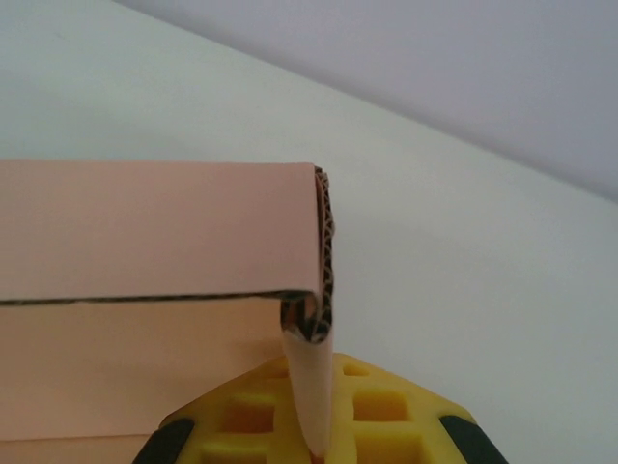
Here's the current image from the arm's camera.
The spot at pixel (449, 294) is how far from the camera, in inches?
12.8 inches
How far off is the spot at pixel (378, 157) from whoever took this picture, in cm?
40.2 centimeters
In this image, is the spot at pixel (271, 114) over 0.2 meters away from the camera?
yes
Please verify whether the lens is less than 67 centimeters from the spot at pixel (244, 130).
yes
